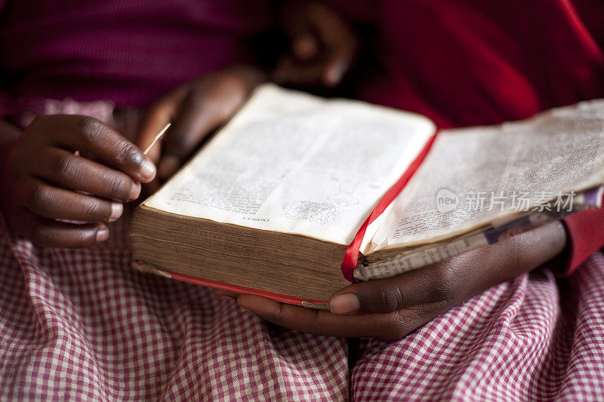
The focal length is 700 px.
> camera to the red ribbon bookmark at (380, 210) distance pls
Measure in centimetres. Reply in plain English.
It's 36.0 cm away.
